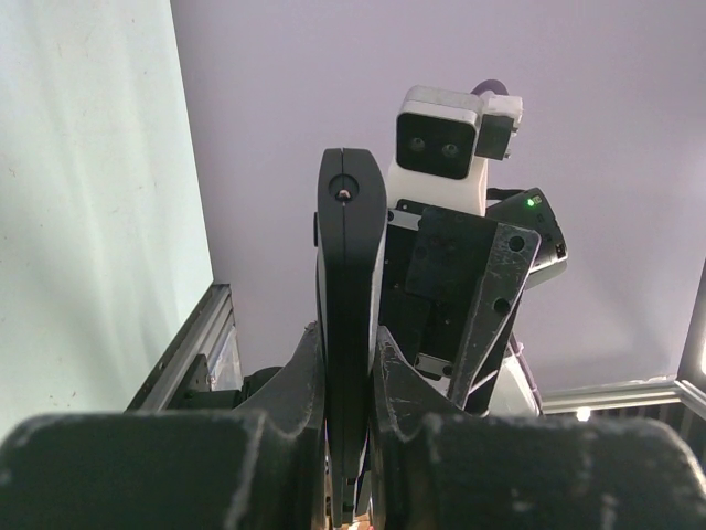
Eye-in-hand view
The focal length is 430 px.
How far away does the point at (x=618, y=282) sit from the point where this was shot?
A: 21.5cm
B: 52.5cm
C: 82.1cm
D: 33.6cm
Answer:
C
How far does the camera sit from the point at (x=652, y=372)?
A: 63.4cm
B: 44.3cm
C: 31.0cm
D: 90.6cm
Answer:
D
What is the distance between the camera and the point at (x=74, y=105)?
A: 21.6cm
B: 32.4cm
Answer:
B
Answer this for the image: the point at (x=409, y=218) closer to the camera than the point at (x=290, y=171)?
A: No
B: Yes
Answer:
B
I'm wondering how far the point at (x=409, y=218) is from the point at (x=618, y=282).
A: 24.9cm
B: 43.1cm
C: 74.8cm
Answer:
C
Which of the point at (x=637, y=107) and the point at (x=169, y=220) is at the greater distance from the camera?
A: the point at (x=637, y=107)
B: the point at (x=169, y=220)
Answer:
A
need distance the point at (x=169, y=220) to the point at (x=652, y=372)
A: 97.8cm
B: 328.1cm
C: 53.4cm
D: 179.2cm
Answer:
A
